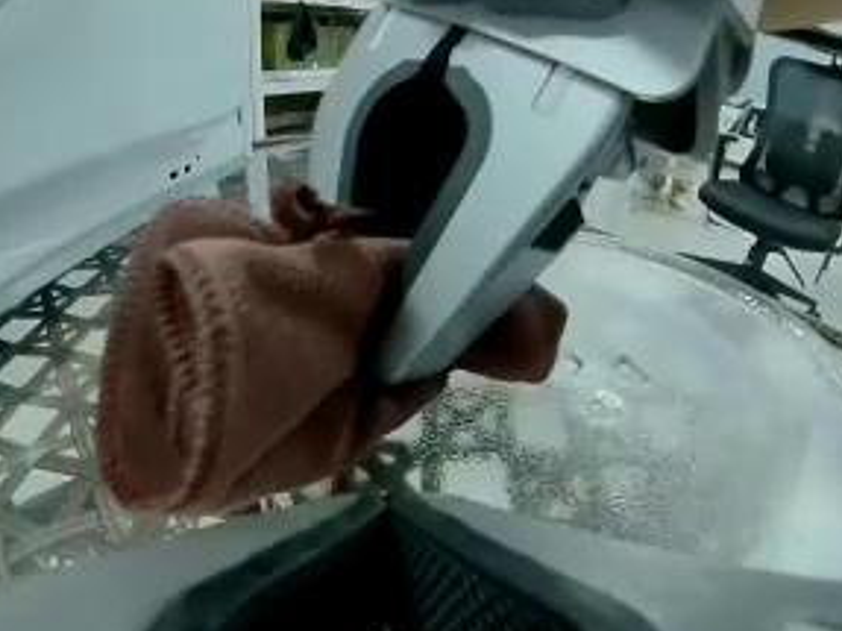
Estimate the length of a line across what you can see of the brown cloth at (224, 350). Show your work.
Real size: about 8.2 cm
Endpoints: (99, 386), (379, 307)
Size in pixels = sqrt((379 - 99)^2 + (386 - 307)^2) = 291 px
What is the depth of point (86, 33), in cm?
15.2
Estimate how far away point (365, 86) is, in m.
0.144
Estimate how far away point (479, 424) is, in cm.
16.6
